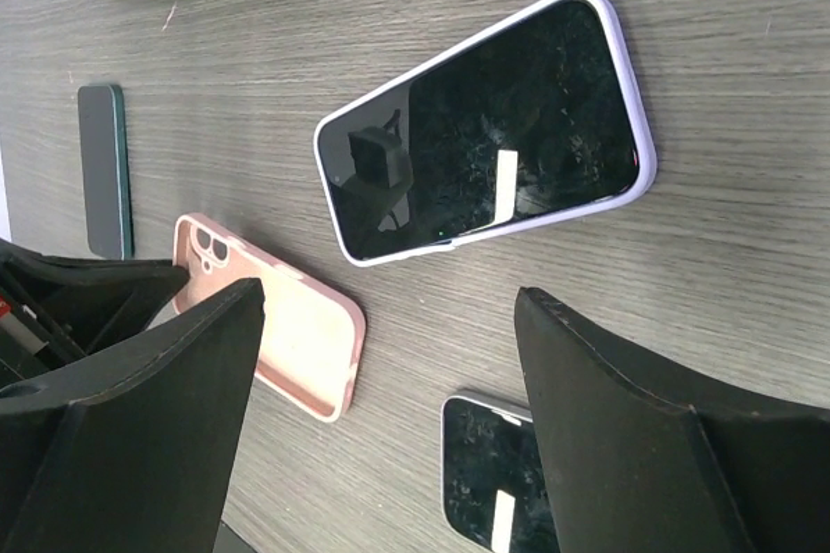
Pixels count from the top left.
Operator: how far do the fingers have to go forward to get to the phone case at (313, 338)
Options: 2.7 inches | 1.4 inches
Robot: 2.7 inches
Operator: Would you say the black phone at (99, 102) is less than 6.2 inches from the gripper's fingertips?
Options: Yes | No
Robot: No
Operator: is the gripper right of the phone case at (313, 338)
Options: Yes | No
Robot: Yes
